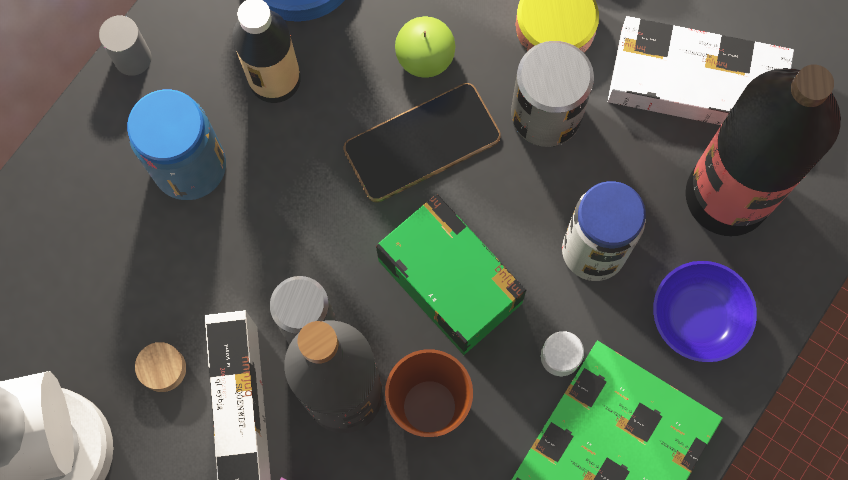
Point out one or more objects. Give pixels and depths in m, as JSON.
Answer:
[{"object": "box", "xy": [687, 69], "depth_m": 1.316}, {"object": "jar", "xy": [176, 144], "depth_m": 1.205}]

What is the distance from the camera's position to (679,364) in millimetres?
1277

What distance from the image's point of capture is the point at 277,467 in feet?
4.118

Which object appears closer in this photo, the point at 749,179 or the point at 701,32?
the point at 749,179

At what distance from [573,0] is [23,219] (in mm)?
609

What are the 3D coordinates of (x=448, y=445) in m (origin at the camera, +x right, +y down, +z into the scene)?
(0.024, 0.201, 1.259)

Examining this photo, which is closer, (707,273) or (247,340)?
(247,340)

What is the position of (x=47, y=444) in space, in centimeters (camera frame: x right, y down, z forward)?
(-31.2, 16.9, 106.9)

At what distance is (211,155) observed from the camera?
1.256 m

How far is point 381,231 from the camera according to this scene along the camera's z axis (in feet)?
4.312

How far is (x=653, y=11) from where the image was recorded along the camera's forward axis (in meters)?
1.373

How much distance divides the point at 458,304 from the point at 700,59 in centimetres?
36.2

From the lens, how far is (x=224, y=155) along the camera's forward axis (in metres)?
1.321

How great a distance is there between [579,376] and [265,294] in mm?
324

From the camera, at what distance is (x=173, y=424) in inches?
49.86

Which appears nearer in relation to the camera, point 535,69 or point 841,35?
point 535,69

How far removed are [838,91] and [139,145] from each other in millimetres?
717

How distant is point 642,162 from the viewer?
1330 mm
